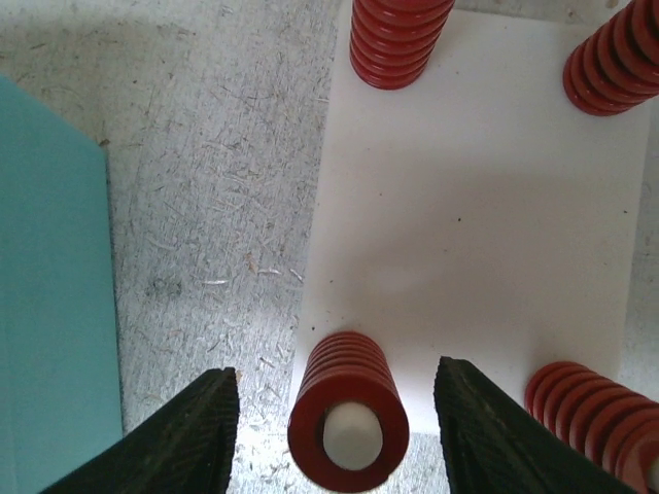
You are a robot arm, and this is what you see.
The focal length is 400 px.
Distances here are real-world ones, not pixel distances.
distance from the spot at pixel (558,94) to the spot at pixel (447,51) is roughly 4.9 cm
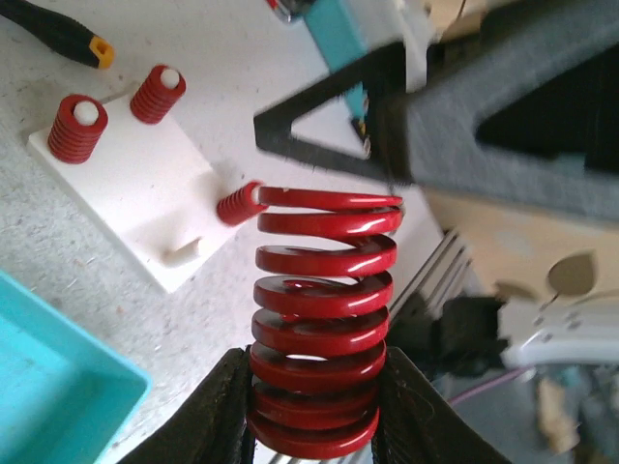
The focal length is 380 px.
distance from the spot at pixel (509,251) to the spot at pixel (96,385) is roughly 71.6 cm
